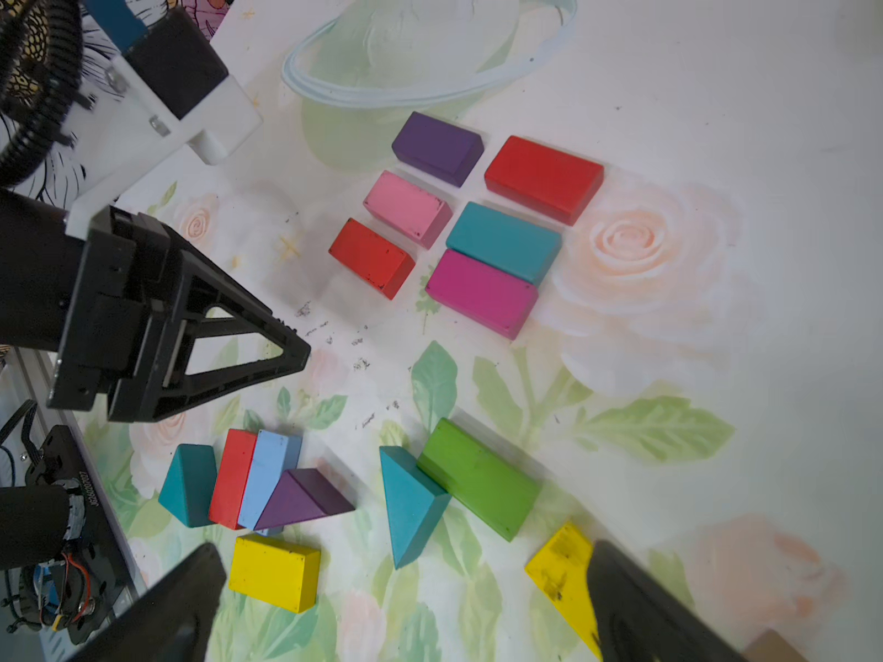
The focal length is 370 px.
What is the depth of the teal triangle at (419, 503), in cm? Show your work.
Real span: about 3.4 cm
Endpoints: (387, 508), (450, 500)
Span in pixels = sqrt((450 - 387)^2 + (508 - 500)^2) = 64 px
Depth = focal length * real span / span in pixels = 370 * 3.4 / 64 = 19.7 cm
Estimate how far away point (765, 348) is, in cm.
16.5
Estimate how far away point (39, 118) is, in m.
0.134
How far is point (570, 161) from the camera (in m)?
0.209
